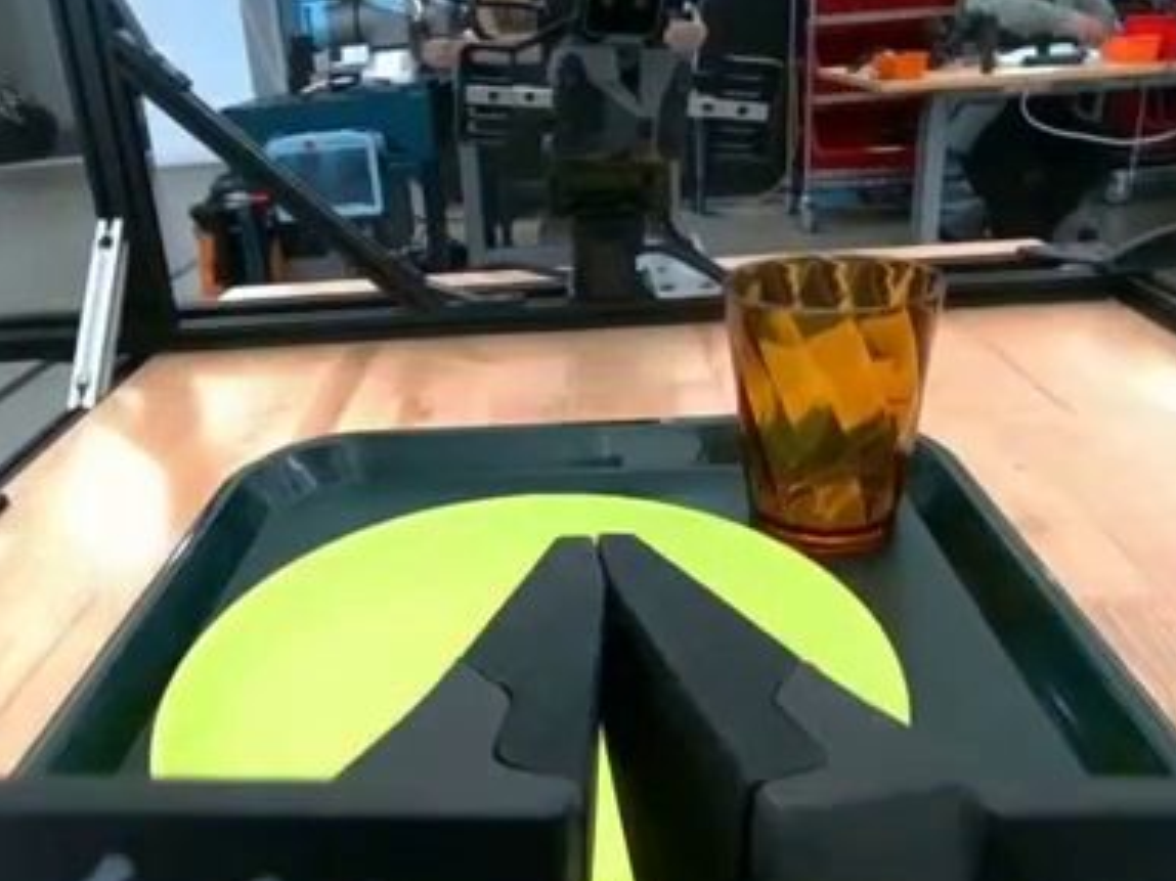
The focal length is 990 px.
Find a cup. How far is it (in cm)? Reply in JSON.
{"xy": [833, 317], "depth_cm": 37.8}
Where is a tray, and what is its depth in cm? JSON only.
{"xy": [1024, 692], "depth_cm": 32.8}
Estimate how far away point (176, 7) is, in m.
4.07
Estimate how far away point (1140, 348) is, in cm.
59.8
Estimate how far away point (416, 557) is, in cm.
40.3
